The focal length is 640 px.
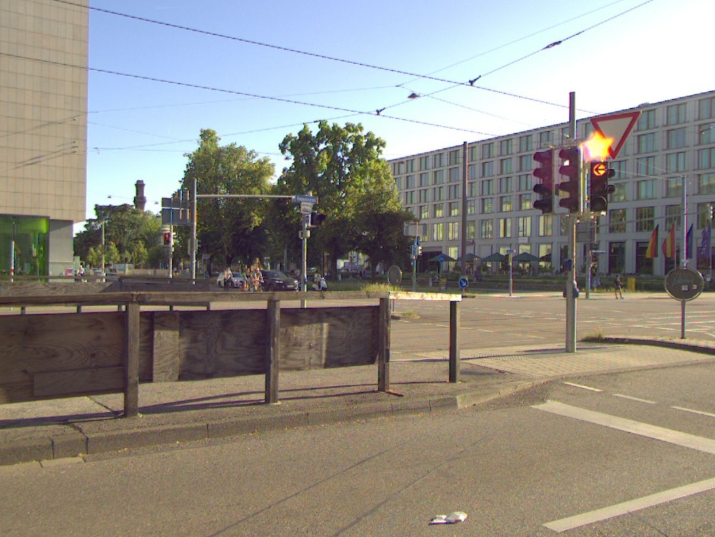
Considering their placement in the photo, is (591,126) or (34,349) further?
(591,126)

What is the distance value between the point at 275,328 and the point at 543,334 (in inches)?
375

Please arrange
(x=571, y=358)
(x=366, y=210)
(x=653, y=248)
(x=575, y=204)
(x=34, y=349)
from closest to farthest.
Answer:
(x=34, y=349) → (x=571, y=358) → (x=575, y=204) → (x=366, y=210) → (x=653, y=248)

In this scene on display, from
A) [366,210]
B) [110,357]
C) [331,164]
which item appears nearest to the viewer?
[110,357]

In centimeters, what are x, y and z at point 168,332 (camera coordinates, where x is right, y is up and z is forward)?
(-172, -56, 571)

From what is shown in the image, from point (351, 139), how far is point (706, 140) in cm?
4464

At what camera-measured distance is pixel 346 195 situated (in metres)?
60.3

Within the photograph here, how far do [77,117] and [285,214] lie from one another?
113ft

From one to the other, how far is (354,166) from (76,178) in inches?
1302

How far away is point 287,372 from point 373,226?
54572mm

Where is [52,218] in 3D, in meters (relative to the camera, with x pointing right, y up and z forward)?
(-18.20, 2.89, 36.67)

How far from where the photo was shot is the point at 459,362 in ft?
31.8

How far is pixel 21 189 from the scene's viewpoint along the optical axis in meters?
35.3

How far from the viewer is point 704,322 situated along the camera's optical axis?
62.4 feet

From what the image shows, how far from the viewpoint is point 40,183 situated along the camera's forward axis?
35.8 metres

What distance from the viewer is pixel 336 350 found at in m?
6.87

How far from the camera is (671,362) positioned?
34.3ft

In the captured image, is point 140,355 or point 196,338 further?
point 196,338

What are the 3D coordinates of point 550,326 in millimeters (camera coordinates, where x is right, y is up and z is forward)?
(4753, -1380, 16776)

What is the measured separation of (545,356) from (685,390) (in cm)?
233

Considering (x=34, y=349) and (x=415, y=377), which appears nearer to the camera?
(x=34, y=349)

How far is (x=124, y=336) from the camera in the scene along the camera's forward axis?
17.7 ft

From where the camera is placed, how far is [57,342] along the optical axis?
5.14 metres
